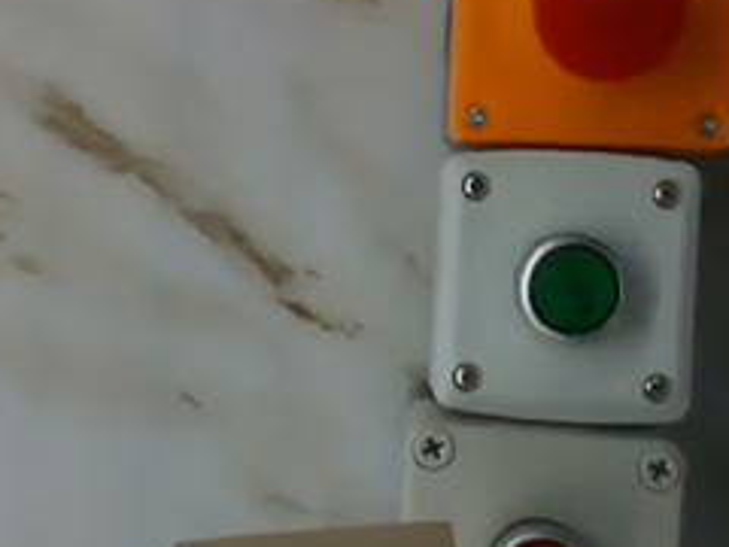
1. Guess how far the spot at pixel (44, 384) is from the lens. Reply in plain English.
The distance between the lens and the spot at pixel (44, 384) is 45.2 cm.
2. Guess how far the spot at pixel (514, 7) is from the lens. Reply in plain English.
The distance between the lens and the spot at pixel (514, 7) is 38.0 cm.
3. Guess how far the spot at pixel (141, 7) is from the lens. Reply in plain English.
The distance between the lens and the spot at pixel (141, 7) is 44.6 cm.
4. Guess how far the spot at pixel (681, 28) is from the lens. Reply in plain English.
The distance between the lens and the spot at pixel (681, 28) is 37.9 cm.
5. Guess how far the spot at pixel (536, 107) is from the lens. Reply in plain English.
The distance between the lens and the spot at pixel (536, 107) is 38.3 cm.
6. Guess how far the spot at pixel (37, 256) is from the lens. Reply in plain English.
The distance between the lens and the spot at pixel (37, 256) is 45.0 cm.
